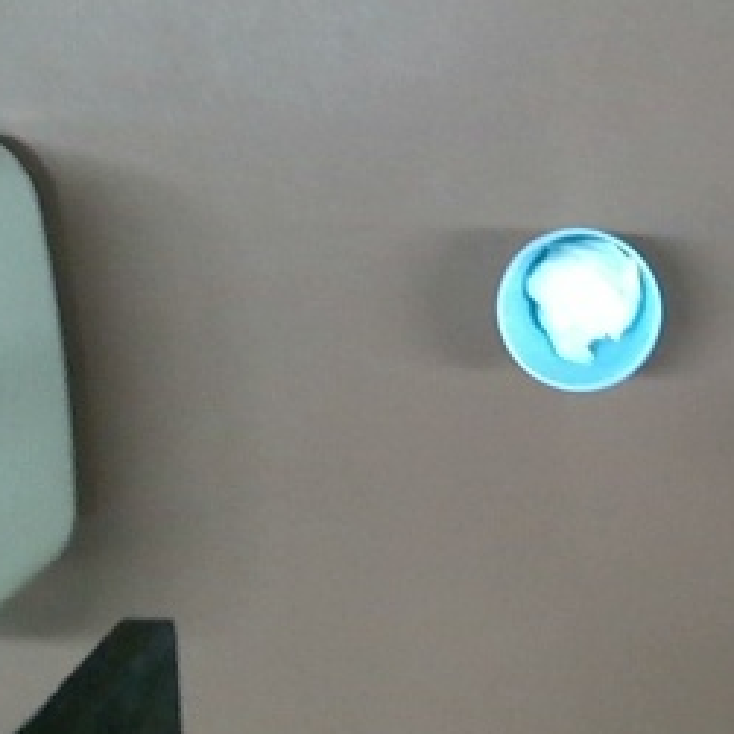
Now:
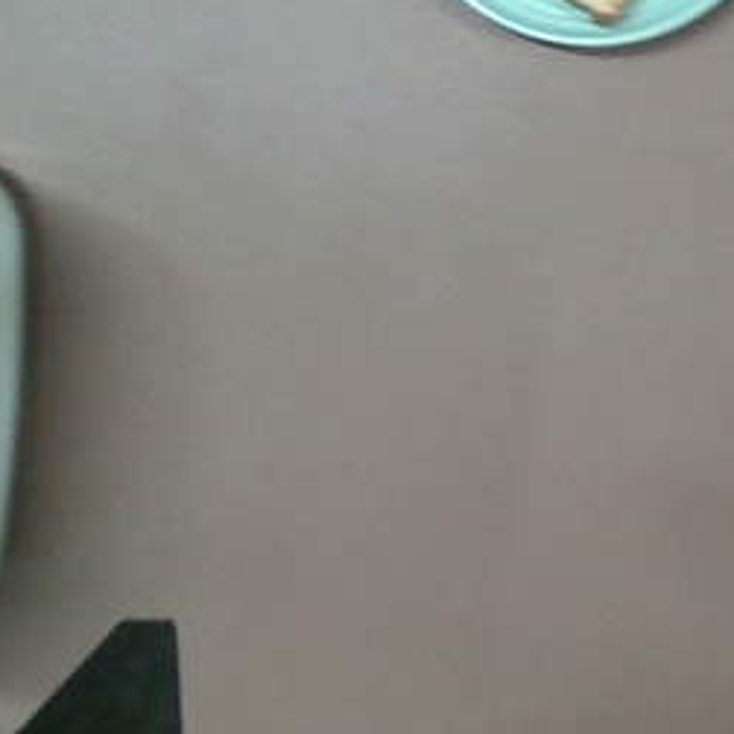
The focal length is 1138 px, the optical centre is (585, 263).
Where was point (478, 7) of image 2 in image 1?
out of view
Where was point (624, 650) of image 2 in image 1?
[689, 497]
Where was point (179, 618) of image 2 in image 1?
[259, 538]
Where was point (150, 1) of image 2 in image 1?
out of view
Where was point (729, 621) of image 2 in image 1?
out of view
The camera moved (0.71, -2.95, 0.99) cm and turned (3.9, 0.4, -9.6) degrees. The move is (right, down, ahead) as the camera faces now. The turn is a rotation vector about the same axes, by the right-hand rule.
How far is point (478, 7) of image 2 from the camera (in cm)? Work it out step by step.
Same point in image 1: out of view, so can't triangulate
Estimated depth ≈ 57.6 cm
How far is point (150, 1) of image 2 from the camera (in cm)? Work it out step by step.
Same point in image 1: out of view, so can't triangulate
Estimated depth ≈ 59.8 cm
